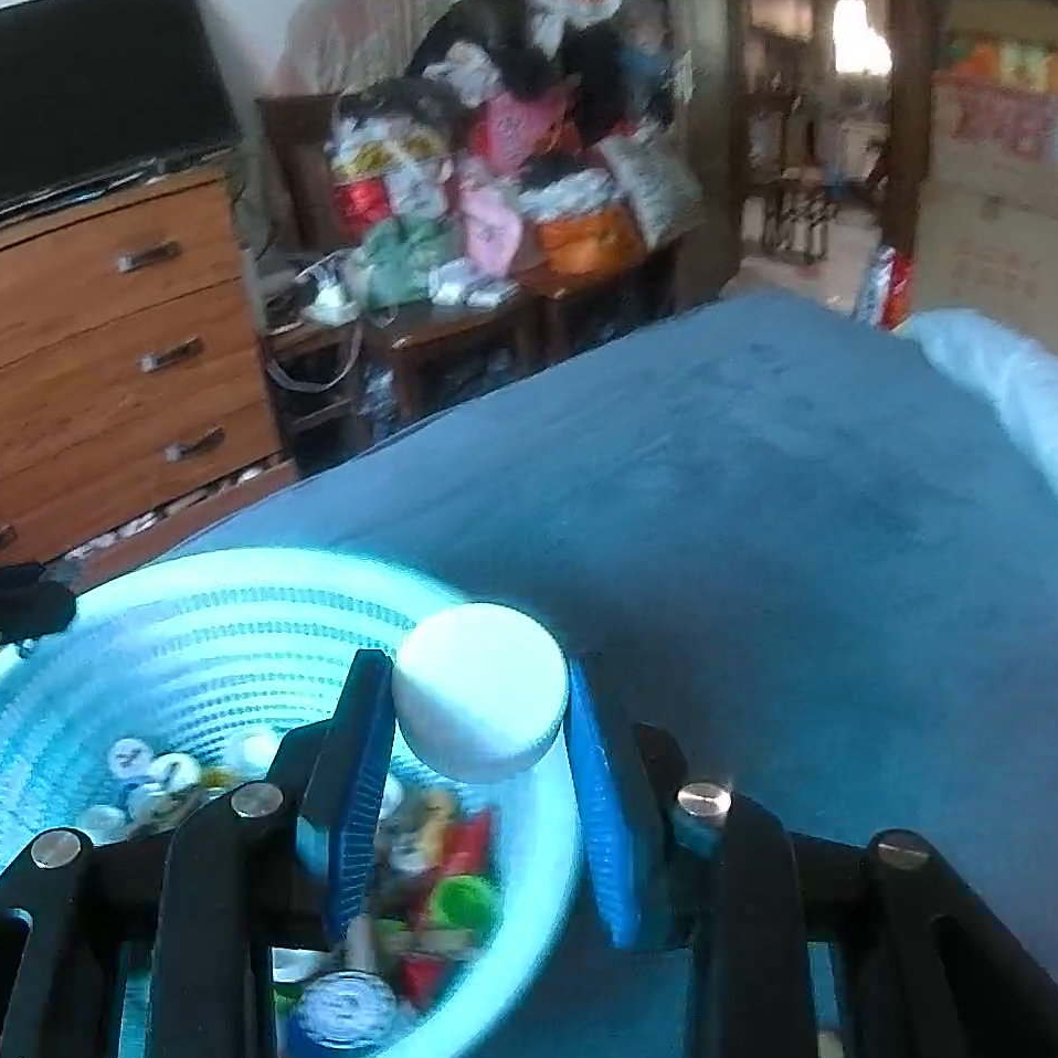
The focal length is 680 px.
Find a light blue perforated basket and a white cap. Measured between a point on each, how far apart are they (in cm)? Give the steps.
Light blue perforated basket: pixel (182, 653), depth ≈ 41.8 cm
White cap: pixel (477, 673), depth ≈ 12.1 cm
Gap across the image ≈ 21.1 cm
Depth gap = 41.8 - 12.1 = 29.7 cm
Distance = √(gap across the image² + depth gap²) = √(21.1² + 29.7²) = 36.4 cm
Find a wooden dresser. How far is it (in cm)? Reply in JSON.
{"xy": [53, 379], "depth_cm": 96.0}
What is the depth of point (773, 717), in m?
0.43
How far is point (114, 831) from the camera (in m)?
0.34
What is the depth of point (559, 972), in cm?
29.1
